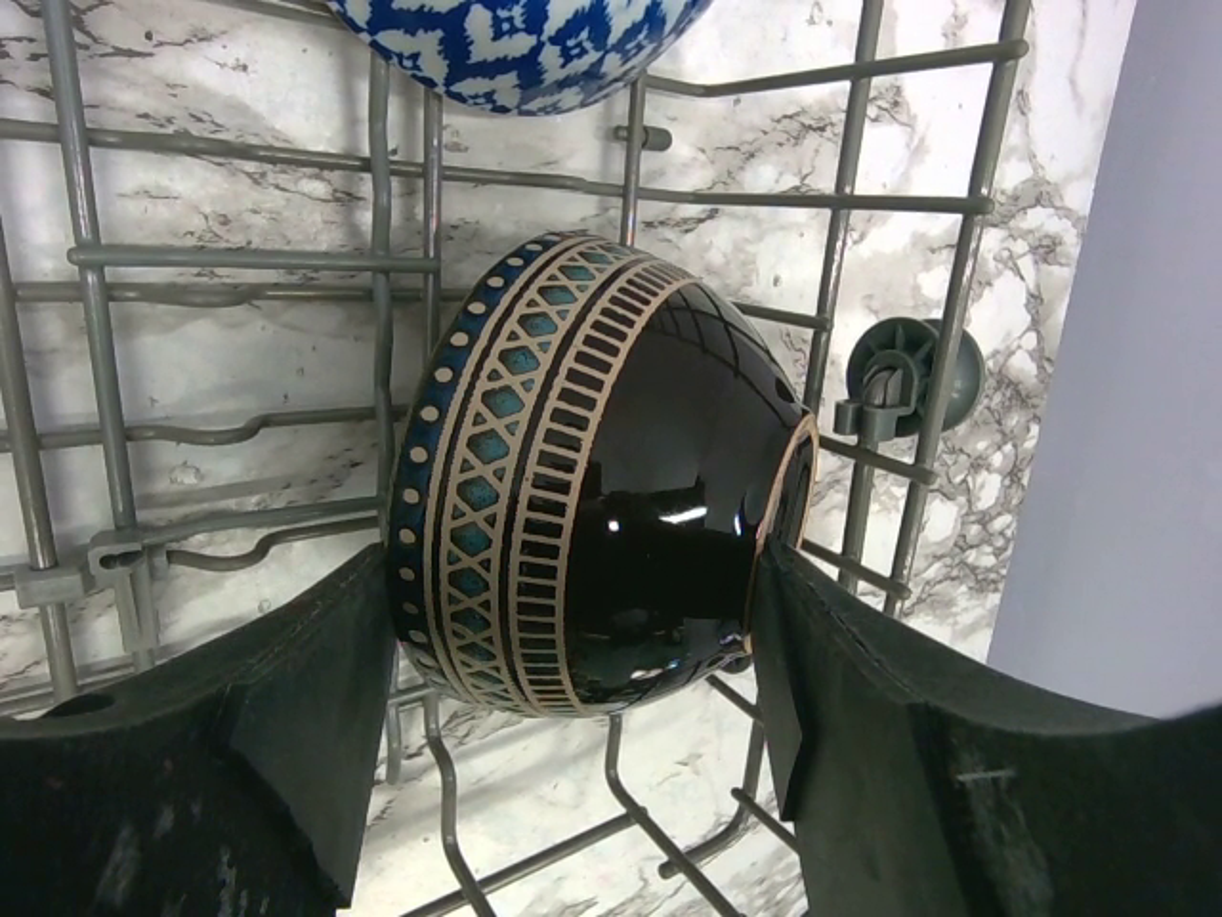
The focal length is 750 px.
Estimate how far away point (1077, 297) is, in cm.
42.3
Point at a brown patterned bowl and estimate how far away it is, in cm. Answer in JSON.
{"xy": [608, 444], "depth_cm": 12.5}
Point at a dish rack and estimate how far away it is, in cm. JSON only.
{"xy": [121, 554], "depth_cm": 15.6}
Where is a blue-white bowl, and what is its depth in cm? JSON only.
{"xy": [499, 56], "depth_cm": 14.9}
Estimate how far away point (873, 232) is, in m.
0.287
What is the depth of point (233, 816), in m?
0.082
